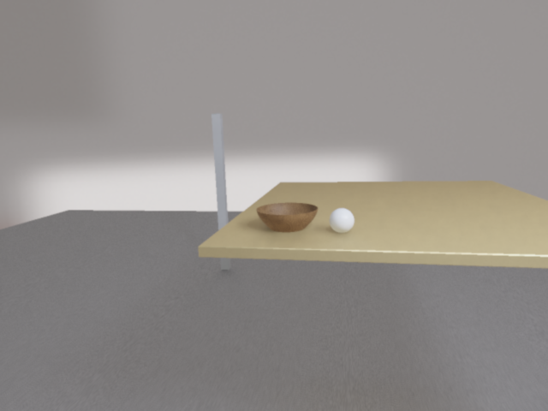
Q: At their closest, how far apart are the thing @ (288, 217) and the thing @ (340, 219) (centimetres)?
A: roughly 4.3 centimetres
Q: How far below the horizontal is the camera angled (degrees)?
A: roughly 11°
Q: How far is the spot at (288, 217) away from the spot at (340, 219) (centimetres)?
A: roughly 14.1 centimetres
